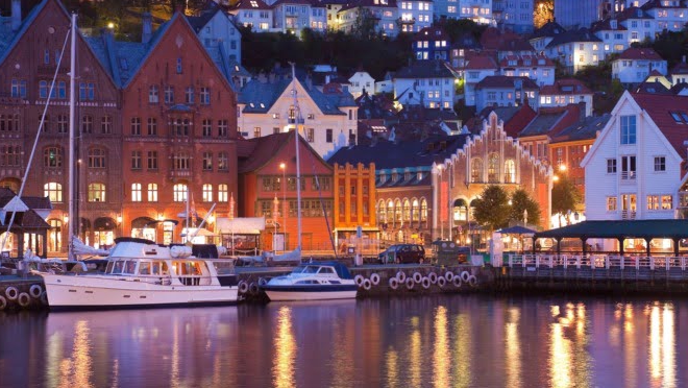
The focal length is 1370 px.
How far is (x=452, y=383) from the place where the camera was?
46567 millimetres

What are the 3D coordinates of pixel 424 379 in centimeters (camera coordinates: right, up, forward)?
(280, -640, 4750)

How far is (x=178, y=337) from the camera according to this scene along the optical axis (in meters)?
59.4

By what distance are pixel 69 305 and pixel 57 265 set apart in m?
3.92

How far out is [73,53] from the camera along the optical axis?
76.6 meters

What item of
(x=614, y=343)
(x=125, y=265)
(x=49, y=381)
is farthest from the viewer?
(x=125, y=265)

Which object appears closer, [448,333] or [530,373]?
[530,373]

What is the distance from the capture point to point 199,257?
243 feet

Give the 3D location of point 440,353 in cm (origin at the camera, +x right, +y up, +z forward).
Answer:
(385, -635, 5479)

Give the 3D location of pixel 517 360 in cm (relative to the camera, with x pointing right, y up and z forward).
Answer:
(665, -638, 5264)

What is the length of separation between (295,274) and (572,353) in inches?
1013

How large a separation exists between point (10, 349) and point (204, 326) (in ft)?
37.8

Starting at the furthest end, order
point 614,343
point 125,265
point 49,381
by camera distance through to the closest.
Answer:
1. point 125,265
2. point 614,343
3. point 49,381

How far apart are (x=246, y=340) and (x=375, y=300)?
21.6 metres

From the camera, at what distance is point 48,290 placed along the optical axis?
68.5 meters

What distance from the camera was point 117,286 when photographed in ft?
228

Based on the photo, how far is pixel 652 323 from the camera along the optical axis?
6587 cm

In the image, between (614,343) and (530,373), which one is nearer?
(530,373)

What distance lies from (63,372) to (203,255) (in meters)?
26.8

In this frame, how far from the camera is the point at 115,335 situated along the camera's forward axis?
195 feet

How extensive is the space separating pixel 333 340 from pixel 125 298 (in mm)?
15651

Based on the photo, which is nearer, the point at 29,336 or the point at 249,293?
the point at 29,336

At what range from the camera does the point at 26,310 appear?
69412 mm
